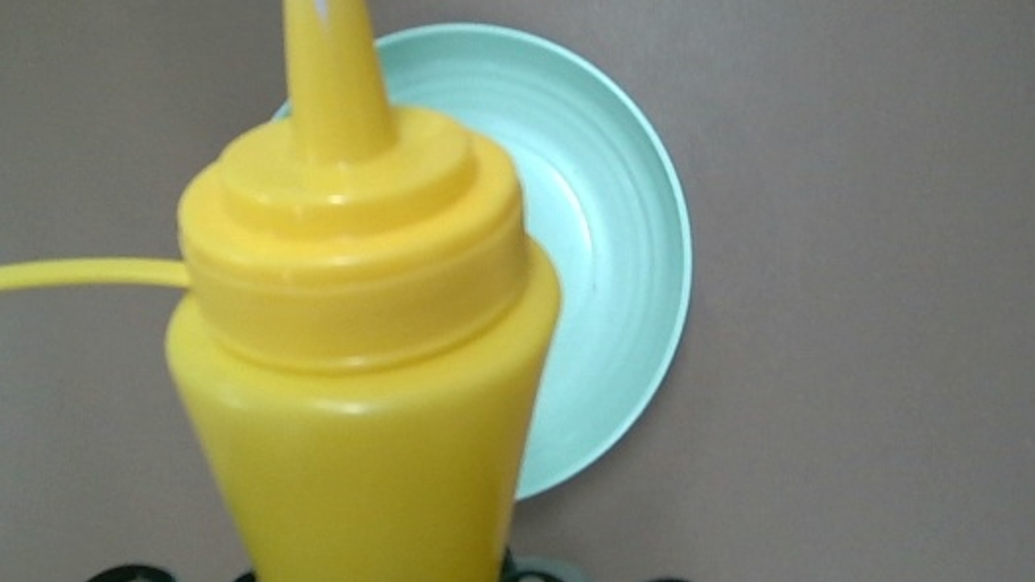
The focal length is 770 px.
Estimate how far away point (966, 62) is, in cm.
30.8
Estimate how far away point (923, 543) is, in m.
0.29
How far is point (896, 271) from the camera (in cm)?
30.4
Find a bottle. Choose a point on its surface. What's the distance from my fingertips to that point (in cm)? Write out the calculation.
Where the fingertips would meet: at (439, 531), depth ≈ 16.4 cm
Bottle: at (365, 371), depth ≈ 7.3 cm
Ahead = object depth - fingertip depth = 7.3 - 16.4 = -9.1 cm
Right of the fingertips ≈ -0.1 cm
Down from the fingertips ≈ -4.8 cm
Total distance = √(ahead² + right² + down²) = √((-9.1)² + (-0.1)² + (-4.8)²) = 10.3 cm
